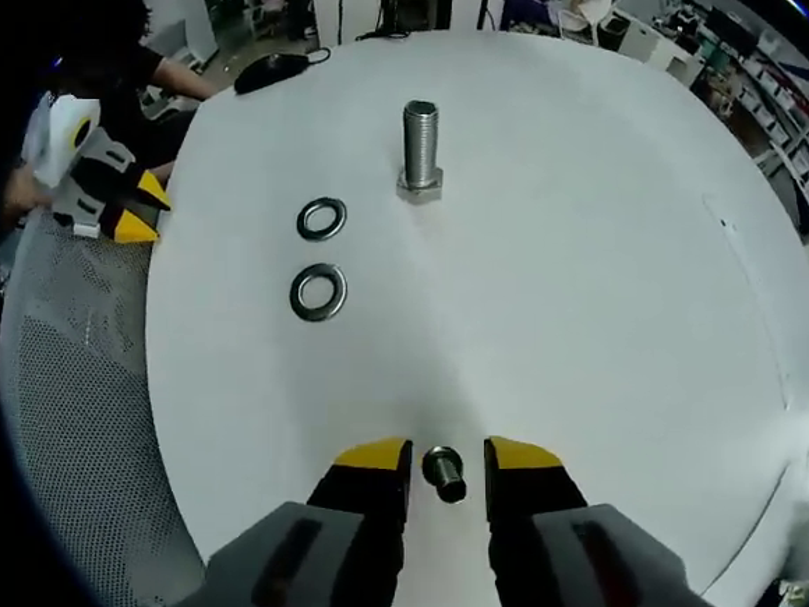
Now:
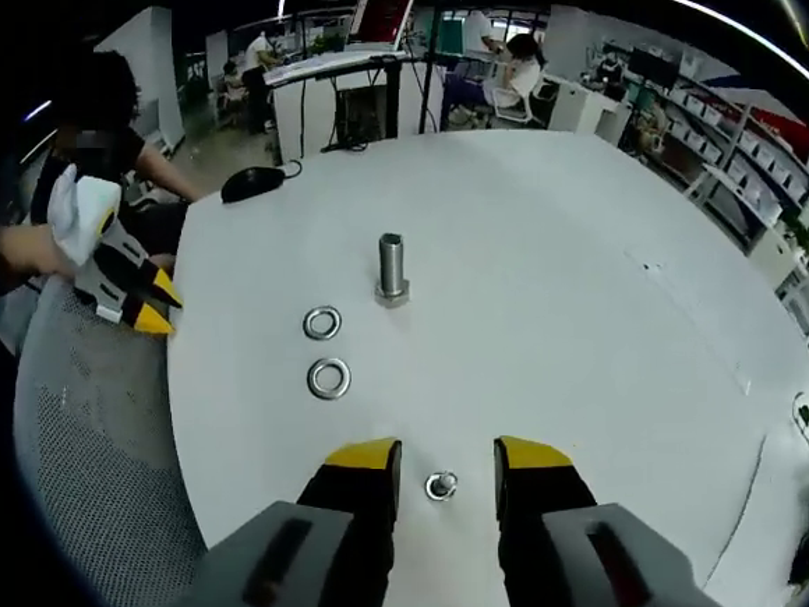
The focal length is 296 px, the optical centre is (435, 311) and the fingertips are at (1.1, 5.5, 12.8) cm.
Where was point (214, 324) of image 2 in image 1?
[205, 226]
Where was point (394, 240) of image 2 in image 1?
[425, 109]
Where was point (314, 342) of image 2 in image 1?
[308, 243]
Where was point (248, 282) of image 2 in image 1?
[247, 174]
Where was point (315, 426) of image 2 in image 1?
[294, 354]
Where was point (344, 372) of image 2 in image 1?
[340, 286]
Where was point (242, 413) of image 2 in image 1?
[214, 333]
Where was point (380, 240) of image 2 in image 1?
[405, 109]
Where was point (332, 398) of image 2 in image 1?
[320, 318]
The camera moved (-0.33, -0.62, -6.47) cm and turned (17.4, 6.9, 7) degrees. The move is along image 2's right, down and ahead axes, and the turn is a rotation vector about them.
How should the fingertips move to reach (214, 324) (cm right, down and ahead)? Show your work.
In image 1: (205, 226)
Lens distortion: too large to triangulate
Depth by eye ≈ 23.5 cm
Right of the camera ≈ -22.2 cm
Down from the camera ≈ 1.3 cm
From the fingertips = (right, down, depth) − fingertips = (-22.2, 1.3, 23.5) − (1.1, 5.5, 12.8) = (-23.3, -4.2, 10.7) cm
Between the fingers? no
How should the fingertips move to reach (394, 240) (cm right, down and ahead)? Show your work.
In image 1: (425, 109)
Lens distortion: too large to triangulate
Depth by eye ≈ 21.9 cm
Right of the camera ≈ -3.2 cm
Down from the camera ≈ -5.4 cm
From the fingertips = (right, down, depth) − fingertips = (-3.2, -5.4, 21.9) − (1.1, 5.5, 12.8) = (-4.3, -10.9, 9.1) cm
Between the fingers? no
